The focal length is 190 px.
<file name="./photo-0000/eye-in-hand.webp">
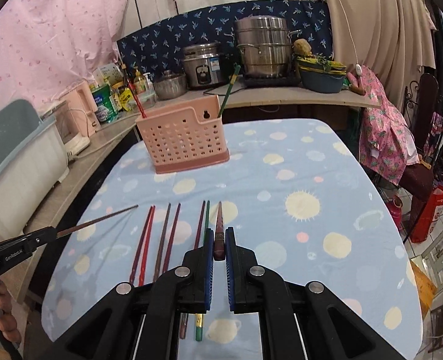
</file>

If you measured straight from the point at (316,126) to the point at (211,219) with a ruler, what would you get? 43.1 centimetres.
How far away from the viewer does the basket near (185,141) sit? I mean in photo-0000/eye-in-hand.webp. 40.1 centimetres.
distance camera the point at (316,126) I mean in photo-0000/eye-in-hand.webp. 51.1 centimetres.
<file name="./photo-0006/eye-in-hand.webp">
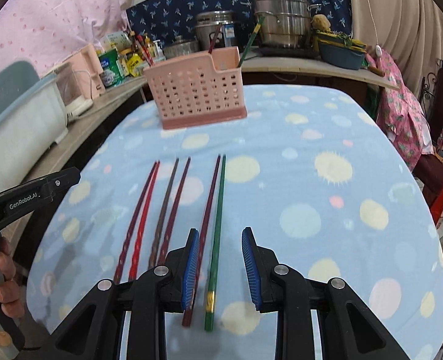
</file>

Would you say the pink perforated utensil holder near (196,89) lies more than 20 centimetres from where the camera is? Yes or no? Yes.
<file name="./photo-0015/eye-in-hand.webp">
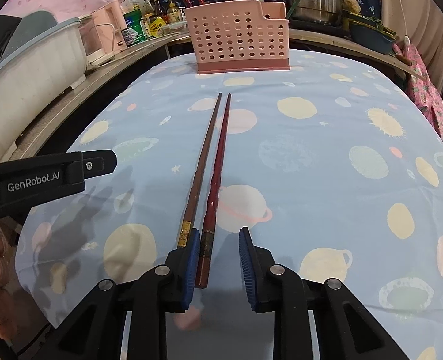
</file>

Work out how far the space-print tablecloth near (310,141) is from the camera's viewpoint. 17.4 centimetres.
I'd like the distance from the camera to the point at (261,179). 15.5 centimetres.
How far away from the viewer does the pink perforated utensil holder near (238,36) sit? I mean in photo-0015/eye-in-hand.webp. 26.7 centimetres.
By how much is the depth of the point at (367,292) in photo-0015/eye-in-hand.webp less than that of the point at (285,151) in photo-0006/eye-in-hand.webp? 19.9 centimetres.
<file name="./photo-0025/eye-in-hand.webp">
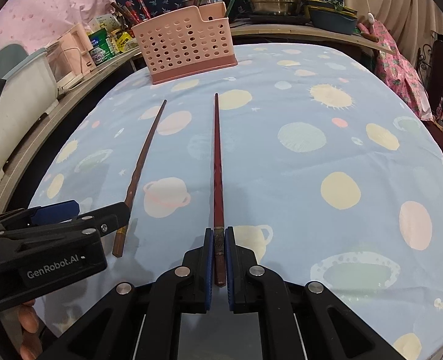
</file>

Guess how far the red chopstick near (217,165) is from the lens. 16.3 centimetres.
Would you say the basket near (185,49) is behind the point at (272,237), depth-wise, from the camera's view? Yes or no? Yes.
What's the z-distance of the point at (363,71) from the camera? 26.6 centimetres.
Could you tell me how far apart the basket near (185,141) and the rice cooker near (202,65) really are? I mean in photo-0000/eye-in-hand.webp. 66.7 centimetres.
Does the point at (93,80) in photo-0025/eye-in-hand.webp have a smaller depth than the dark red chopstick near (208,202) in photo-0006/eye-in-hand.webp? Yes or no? No.
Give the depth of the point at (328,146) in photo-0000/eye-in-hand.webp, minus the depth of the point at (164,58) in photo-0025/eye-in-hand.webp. 10.7 centimetres.
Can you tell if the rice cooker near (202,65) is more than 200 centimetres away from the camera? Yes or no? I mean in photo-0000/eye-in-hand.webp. No.
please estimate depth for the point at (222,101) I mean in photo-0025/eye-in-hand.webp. 23.7 centimetres.
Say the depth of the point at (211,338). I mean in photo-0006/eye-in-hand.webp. 12.7 centimetres.
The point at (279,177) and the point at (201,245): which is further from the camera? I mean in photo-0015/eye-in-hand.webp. The point at (279,177).
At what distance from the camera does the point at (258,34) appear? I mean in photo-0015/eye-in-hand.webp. 26.0 centimetres.
